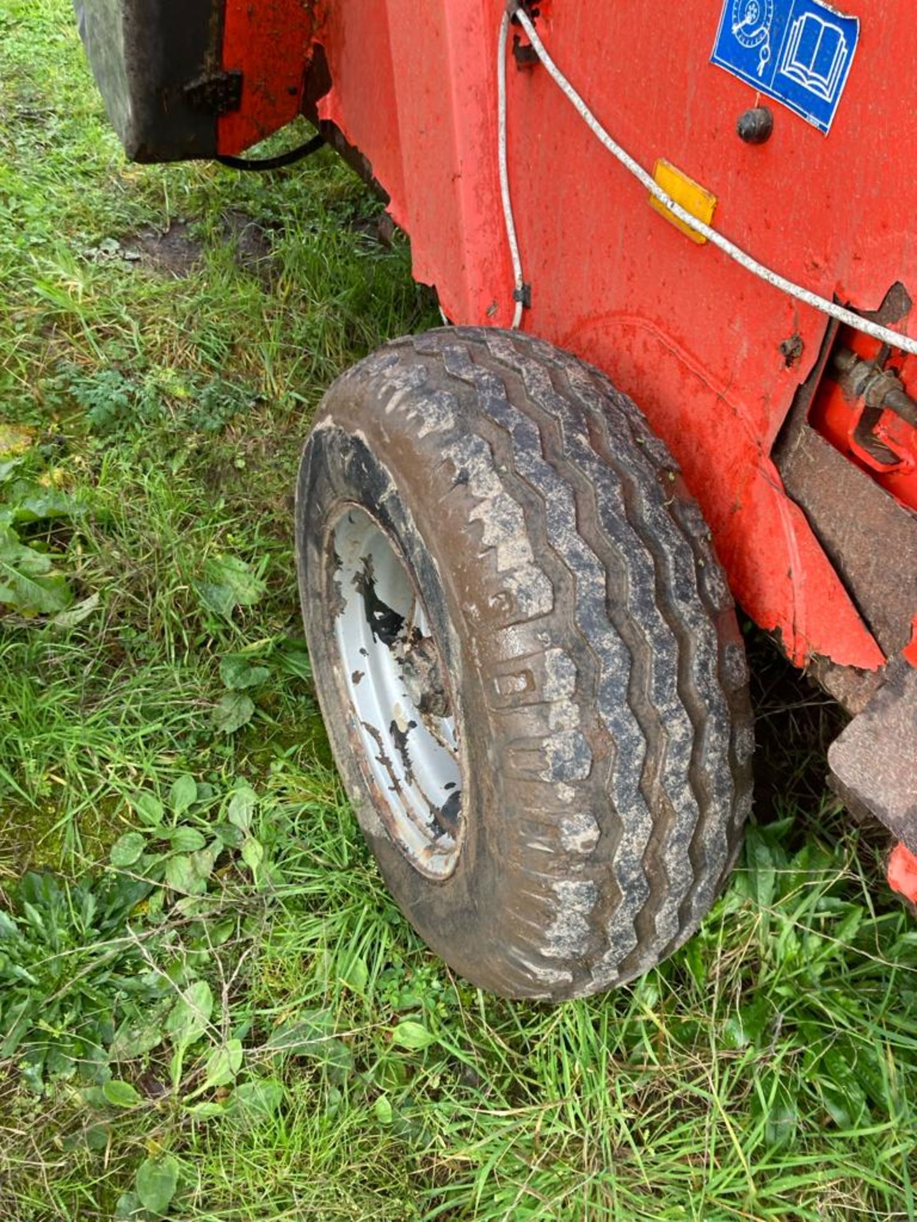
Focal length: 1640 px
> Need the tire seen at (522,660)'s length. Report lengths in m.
Approximately 0.661 metres.
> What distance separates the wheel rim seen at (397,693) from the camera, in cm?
Approximately 198.8 centimetres.
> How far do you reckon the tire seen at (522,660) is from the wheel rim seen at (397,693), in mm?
Approximately 473 millimetres.
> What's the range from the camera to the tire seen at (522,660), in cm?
Approximately 153.8 centimetres.
